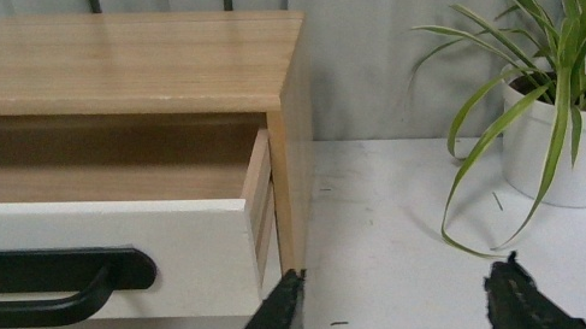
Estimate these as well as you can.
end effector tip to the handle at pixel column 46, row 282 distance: 23 centimeters
